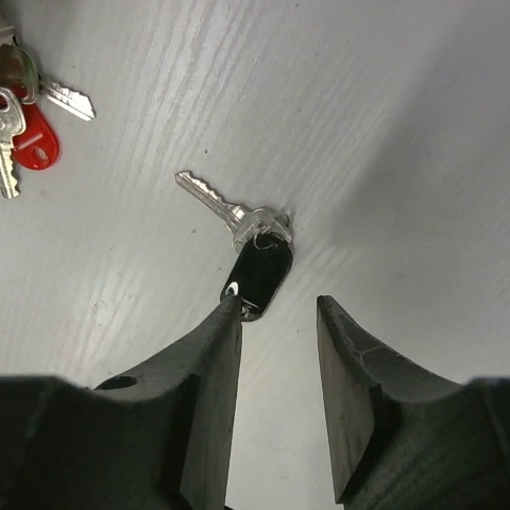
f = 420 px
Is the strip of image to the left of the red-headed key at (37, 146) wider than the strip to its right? no
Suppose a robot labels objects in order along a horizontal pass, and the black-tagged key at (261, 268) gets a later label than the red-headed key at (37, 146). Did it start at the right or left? left
